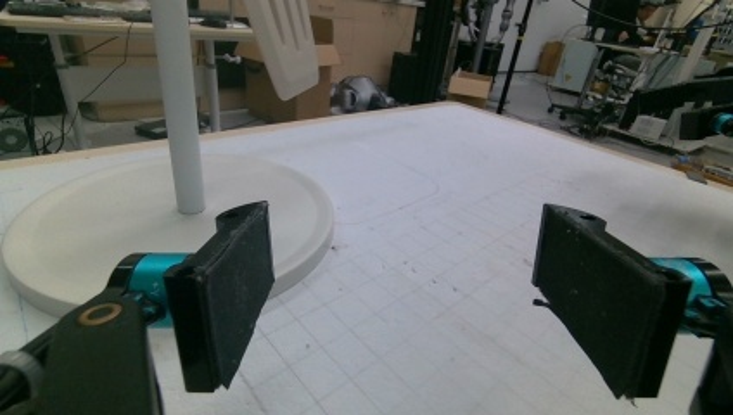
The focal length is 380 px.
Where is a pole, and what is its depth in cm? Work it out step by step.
Pixel: (178, 111)
Edges: (165, 108), (194, 104)
Apparent size = sqrt((194 - 165)^2 + (108 - 104)^2) = 29 px
Real size: about 1.7 cm
Distance = focal length * real size / apparent size = 380 * 1.7 / 29 = 22.3 cm
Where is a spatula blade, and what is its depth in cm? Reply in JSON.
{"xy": [287, 44], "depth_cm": 22.0}
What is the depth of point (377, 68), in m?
3.319
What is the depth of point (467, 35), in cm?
352.2
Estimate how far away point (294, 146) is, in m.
0.441
